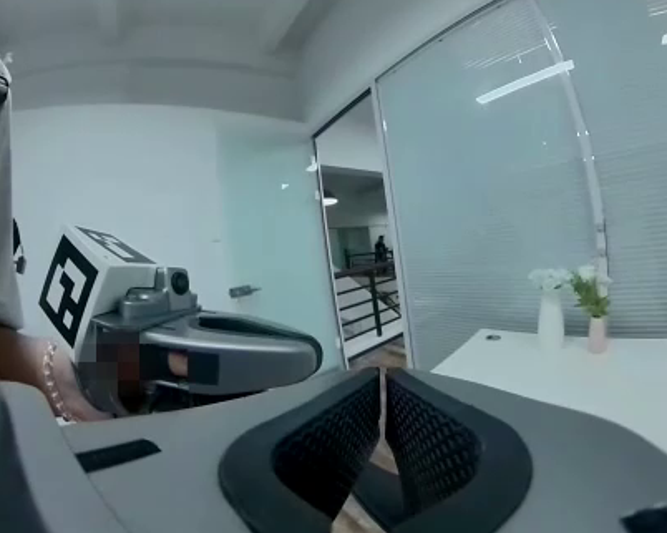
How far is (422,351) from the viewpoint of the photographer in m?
1.384

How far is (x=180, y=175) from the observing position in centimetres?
158.5

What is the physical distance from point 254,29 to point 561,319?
3.034m

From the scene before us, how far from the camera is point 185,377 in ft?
0.412

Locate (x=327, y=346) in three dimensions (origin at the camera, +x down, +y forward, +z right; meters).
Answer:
(0.678, 2.131, -0.060)

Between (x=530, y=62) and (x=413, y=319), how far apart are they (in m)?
1.421

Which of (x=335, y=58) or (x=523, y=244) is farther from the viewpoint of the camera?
(x=335, y=58)

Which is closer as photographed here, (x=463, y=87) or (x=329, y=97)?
(x=463, y=87)

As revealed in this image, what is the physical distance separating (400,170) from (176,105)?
1700mm

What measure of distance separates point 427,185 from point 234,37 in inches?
86.91

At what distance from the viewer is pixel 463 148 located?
3.184ft

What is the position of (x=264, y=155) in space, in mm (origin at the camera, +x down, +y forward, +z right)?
(-859, 1874, -566)

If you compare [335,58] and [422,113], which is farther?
[335,58]

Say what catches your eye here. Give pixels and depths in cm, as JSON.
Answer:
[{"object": "desk", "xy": [598, 384], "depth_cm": 40.9}]

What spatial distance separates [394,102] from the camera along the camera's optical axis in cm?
125.3

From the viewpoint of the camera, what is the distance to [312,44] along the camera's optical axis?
71.17 inches

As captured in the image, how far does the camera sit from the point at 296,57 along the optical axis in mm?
2011

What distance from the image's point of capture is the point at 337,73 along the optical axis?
1595 mm
